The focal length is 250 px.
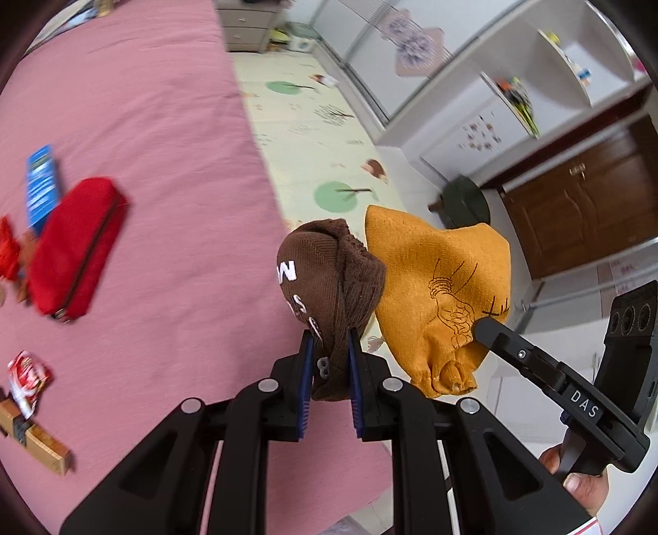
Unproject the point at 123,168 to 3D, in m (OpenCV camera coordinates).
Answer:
(-0.288, -0.150, 0.244)

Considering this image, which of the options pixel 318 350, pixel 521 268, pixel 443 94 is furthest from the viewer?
pixel 521 268

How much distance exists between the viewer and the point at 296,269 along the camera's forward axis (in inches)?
4.96

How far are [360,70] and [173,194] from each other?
1517 mm

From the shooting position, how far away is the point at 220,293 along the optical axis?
27.4 cm

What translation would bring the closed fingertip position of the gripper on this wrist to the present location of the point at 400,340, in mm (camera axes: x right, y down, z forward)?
(53, 13, 43)

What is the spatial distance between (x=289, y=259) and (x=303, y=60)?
1.925 meters

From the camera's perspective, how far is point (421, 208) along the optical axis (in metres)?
1.310

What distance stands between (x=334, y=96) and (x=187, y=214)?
4.790 ft

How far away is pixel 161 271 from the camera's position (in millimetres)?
246

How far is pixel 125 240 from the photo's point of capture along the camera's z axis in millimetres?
231

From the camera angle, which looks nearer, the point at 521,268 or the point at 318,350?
the point at 318,350

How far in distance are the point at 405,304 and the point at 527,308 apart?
79.09 inches

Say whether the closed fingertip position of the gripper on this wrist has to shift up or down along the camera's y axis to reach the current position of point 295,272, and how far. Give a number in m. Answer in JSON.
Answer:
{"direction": "up", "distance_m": 0.036}

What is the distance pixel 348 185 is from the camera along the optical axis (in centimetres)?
110.9

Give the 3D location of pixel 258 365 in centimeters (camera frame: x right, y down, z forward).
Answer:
(-8.1, 10.4, 26.8)

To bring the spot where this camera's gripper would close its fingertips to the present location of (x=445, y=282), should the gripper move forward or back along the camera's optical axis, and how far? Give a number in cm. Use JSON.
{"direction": "forward", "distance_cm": 4.2}

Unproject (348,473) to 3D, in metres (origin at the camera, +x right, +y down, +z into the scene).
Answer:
(0.029, 0.282, 0.276)

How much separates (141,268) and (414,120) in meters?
1.396

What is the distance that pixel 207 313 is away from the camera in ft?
0.854

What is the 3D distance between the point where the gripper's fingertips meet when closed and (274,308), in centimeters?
18.1

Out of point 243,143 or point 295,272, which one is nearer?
point 295,272

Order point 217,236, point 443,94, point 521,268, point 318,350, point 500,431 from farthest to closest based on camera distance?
point 521,268 > point 443,94 > point 217,236 > point 318,350 > point 500,431

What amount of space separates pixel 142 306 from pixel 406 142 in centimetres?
154.3

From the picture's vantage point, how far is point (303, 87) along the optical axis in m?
1.207

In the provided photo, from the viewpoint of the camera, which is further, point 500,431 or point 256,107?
point 256,107

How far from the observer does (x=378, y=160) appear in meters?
1.258
